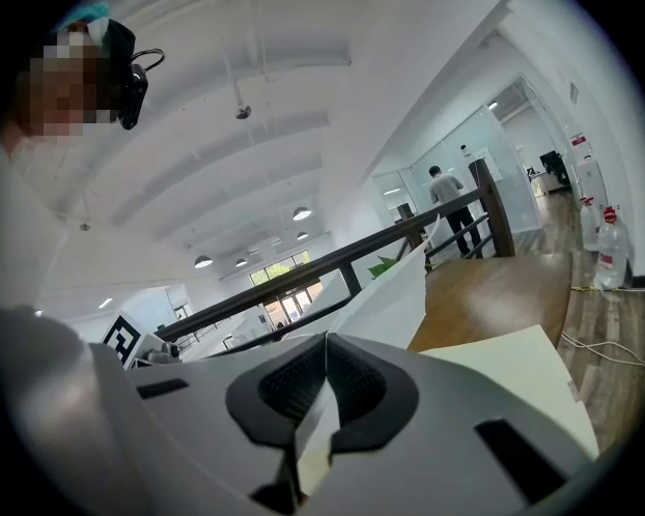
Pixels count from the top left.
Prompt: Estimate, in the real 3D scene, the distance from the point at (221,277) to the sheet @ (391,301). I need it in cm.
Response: 645

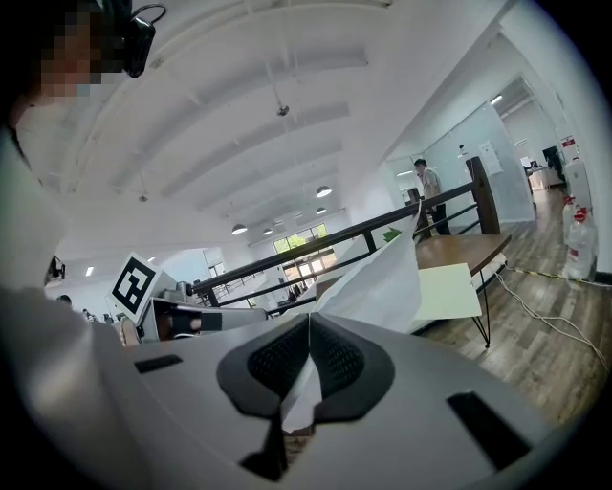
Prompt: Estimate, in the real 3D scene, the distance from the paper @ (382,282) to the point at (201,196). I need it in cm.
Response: 518

